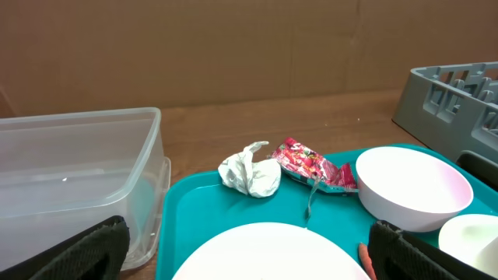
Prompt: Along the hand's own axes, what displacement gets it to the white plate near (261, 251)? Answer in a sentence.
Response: It's 1.3 cm to the right, 14.6 cm down and 11.4 cm forward in the gripper's frame.

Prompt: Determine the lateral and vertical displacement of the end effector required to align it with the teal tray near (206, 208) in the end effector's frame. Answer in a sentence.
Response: In the gripper's own frame, pointing the fingers straight at the teal tray near (206, 208) calls for a shift of 5.5 cm to the left and 15.0 cm down.

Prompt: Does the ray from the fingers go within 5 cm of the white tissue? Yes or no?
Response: No.

